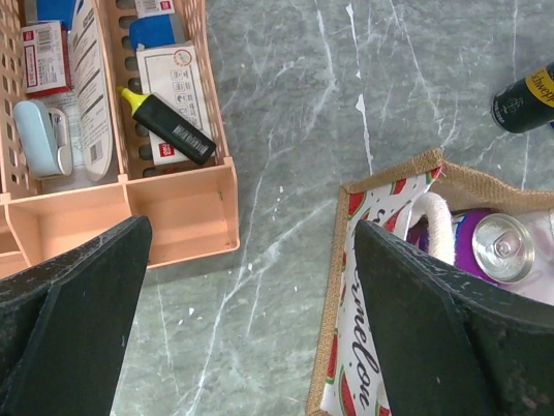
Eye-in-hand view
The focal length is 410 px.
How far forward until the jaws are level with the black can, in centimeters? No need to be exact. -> 24 centimeters.
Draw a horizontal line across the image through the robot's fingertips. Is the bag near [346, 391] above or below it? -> Below.
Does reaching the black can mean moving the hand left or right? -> Right.
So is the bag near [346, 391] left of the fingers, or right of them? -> Right.
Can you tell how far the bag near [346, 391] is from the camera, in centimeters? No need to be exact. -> 32 centimeters.
